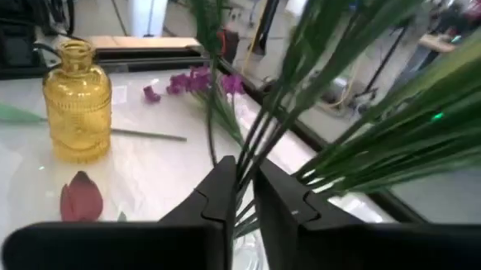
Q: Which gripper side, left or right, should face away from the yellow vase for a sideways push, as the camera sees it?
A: right
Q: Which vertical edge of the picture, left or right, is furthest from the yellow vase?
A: right
